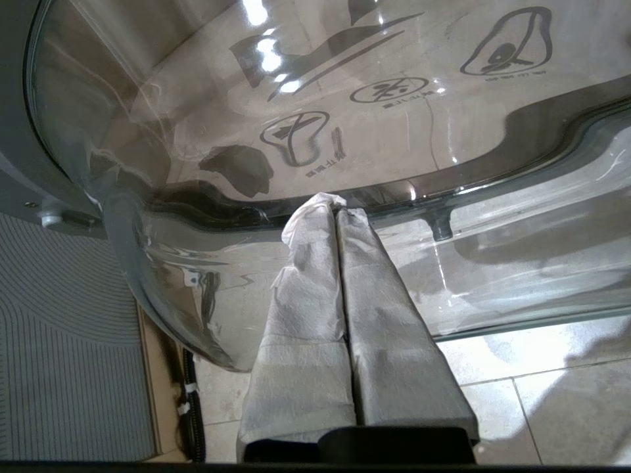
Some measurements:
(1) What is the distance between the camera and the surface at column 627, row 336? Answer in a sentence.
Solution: From the viewpoint of this photo, the surface at column 627, row 336 is 0.646 m away.
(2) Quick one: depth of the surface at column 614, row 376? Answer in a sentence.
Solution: From the lens, the surface at column 614, row 376 is about 0.650 m away.
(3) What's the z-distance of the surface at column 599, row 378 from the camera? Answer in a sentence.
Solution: From where the picture was taken, the surface at column 599, row 378 is about 0.660 m away.
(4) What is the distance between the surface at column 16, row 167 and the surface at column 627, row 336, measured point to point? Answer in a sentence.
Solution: The direct distance between the surface at column 16, row 167 and the surface at column 627, row 336 works out to 0.773 m.
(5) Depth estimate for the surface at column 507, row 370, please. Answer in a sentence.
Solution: Measured from the camera, the surface at column 507, row 370 is 0.735 m away.
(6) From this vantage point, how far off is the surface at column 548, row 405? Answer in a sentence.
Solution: The picture puts the surface at column 548, row 405 at a depth of 0.694 m.
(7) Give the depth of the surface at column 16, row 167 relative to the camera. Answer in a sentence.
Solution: The surface at column 16, row 167 is at a depth of 0.220 m.
